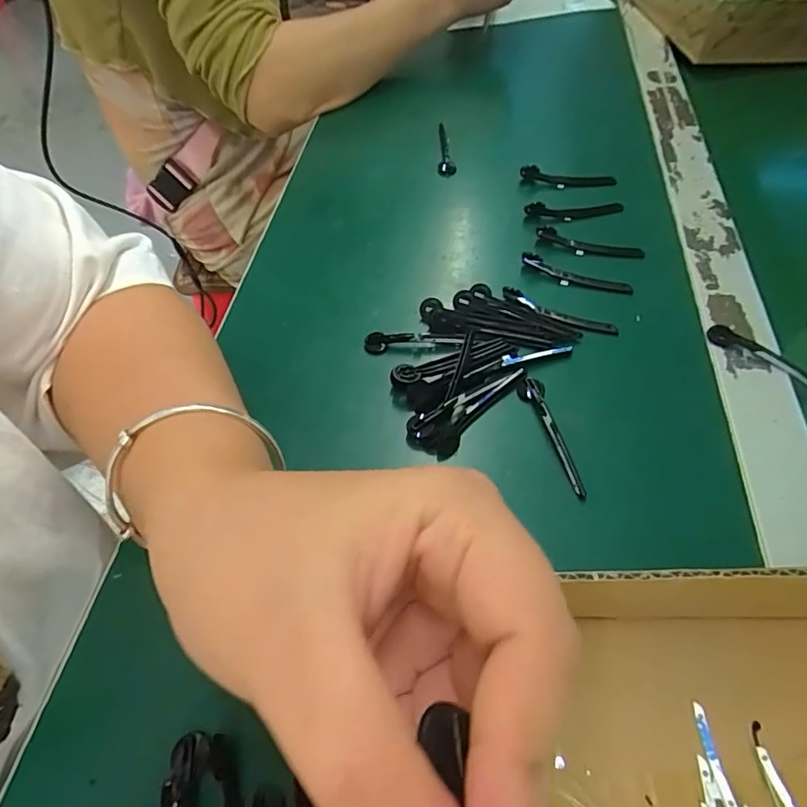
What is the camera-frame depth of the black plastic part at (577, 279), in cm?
34.1
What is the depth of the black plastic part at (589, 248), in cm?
35.9
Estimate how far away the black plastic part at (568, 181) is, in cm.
40.6
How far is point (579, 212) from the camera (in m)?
0.378
